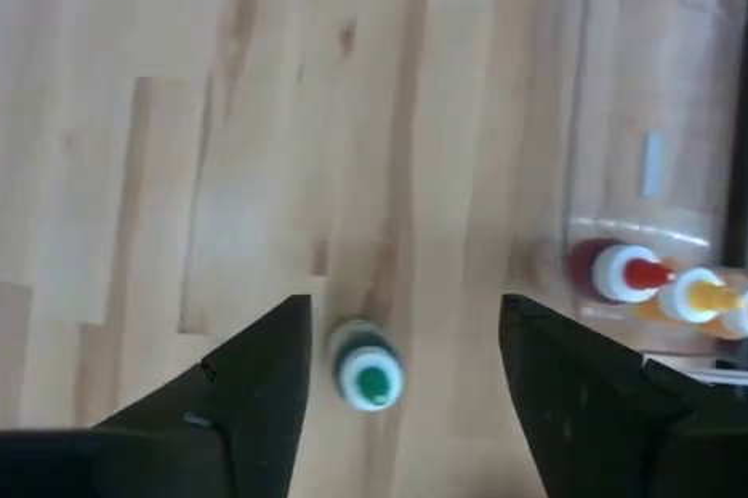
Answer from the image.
[request] How much do I need to move up or down, in my own frame, to center the gripper on the green bottle, in inches? Round it.
[reply] down: 3 in
[request] Depth estimate for the red cap located at 646,276, please. Answer in inches. Round it.
[reply] 10 in
[request] Robot self-check: advance 10 in in gripper direction; still short of the green bottle? Yes or no?
[reply] no
